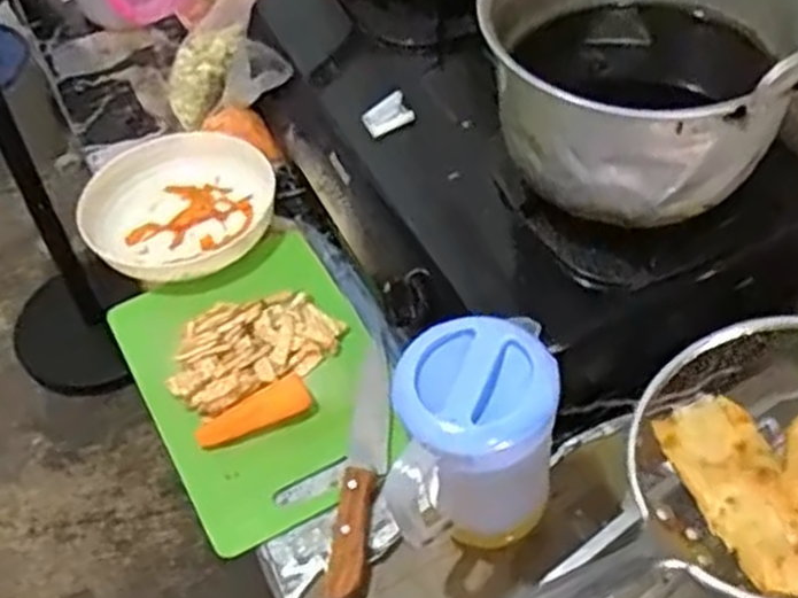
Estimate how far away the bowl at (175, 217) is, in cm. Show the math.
Opposite edges: (76, 208), (274, 208)
Actual size ≈ 20.3 cm
Apparent size = 274 - 76 = 198 px
Focal length ≈ 900 px
Distance = focal length * actual size / apparent size = 900 * 20.3 / 198 = 92.3 cm
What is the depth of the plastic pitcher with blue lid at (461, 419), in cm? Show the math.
Opposite edges: (471, 316), (471, 547)
Actual size ≈ 16.4 cm
Apparent size = 547 - 316 = 231 px
Distance = focal length * actual size / apparent size = 900 * 16.4 / 231 = 63.9 cm
